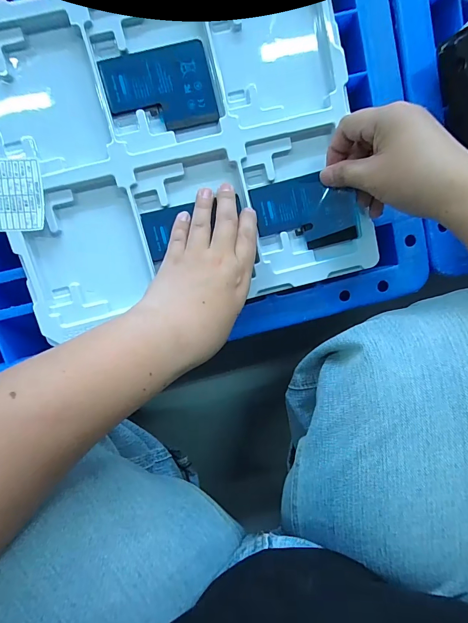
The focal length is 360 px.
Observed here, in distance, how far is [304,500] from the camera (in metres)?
0.298

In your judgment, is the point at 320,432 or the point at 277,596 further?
the point at 320,432

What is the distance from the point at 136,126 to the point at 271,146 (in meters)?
0.118

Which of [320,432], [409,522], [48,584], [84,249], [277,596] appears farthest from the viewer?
[84,249]

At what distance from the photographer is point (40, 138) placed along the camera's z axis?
302 millimetres

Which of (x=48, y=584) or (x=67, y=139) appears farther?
(x=67, y=139)

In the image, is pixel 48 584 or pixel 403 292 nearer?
pixel 48 584

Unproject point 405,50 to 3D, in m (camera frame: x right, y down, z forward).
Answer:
(0.156, -0.238, 0.324)

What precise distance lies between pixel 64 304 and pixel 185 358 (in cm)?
16.4

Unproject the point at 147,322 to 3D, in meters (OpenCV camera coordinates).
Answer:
(-0.052, 0.007, 0.214)

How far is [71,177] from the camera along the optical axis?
30.4 centimetres

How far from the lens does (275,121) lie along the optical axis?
12.33 inches

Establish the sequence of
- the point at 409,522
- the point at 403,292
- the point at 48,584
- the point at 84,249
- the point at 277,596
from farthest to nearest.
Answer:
the point at 403,292 → the point at 84,249 → the point at 409,522 → the point at 48,584 → the point at 277,596

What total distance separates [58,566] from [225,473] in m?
0.321

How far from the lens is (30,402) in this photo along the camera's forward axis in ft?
0.567

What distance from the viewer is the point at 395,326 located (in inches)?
10.68

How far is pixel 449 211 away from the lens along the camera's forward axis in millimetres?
230

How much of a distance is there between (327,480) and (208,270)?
187mm

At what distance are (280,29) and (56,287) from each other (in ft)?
0.998

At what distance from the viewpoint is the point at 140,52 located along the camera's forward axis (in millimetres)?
297

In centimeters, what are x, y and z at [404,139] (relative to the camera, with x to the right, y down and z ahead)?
(11.5, -11.6, 24.0)

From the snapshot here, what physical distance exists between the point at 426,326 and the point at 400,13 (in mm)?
283

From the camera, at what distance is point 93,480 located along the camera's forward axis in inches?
9.46
